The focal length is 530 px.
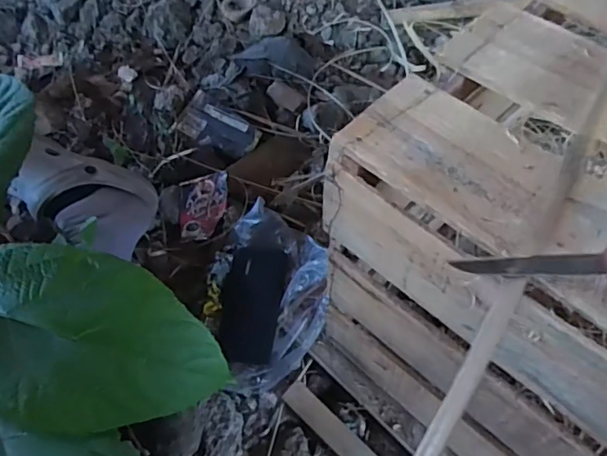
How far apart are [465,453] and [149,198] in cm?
52.8

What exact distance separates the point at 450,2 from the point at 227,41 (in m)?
0.44

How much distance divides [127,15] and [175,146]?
12.16 inches

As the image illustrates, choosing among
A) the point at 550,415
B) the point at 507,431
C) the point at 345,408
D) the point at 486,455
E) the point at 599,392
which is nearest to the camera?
the point at 599,392

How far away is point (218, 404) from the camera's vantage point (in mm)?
654

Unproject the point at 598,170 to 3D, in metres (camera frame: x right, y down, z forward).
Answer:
(0.196, -0.038, 0.359)

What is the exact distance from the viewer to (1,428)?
344 mm

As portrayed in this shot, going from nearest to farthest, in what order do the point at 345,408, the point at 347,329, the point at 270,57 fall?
the point at 347,329
the point at 345,408
the point at 270,57

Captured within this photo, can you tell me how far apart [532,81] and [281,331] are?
0.43 metres

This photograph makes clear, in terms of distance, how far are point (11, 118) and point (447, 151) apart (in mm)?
351

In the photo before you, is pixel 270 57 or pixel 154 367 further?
pixel 270 57

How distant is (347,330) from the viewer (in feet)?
1.98

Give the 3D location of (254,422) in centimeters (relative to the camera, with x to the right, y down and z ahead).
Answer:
(-6.3, 24.8, 66.1)

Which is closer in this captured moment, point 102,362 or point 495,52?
point 102,362

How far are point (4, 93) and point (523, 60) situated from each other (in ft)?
1.44

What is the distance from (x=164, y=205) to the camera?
0.81 m

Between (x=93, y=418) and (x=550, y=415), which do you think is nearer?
(x=93, y=418)

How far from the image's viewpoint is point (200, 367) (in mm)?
393

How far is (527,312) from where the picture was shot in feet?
1.11

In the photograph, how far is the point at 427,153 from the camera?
380mm

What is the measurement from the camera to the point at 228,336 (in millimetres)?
711

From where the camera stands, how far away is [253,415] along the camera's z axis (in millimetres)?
664

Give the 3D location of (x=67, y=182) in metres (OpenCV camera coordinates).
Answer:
(-0.316, -0.061, 0.698)
